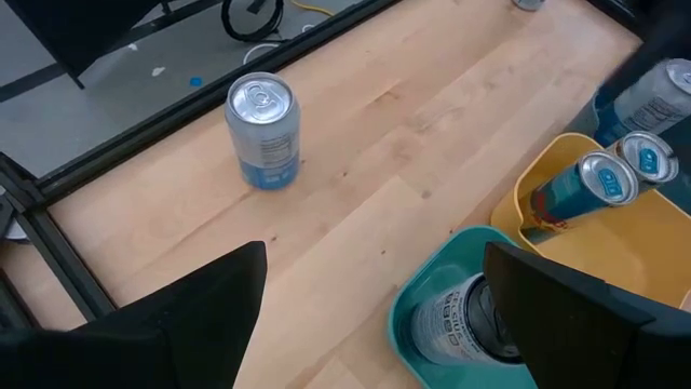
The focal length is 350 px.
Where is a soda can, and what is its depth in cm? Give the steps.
Location: (262, 108)
Edge pixels: (230, 131), (298, 131)
Apparent span = 298 - 230 = 68 px
Actual span ≈ 5.8 cm
Depth = focal length · actual span / apparent span = 350 · 5.8 / 68 = 29.9 cm
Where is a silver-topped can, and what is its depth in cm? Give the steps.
Location: (641, 149)
Edge pixels: (630, 133), (664, 183)
Apparent span = √((664 - 630)² + (183 - 133)²) = 60 px
Actual span ≈ 5.0 cm
Depth = focal length · actual span / apparent span = 350 · 5.0 / 60 = 29.2 cm
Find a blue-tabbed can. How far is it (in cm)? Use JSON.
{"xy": [596, 184], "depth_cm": 28.3}
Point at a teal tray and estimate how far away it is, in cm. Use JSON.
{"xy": [455, 263], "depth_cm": 37.0}
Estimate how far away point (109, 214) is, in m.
0.355
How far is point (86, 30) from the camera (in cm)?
134.9
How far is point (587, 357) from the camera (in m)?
0.070
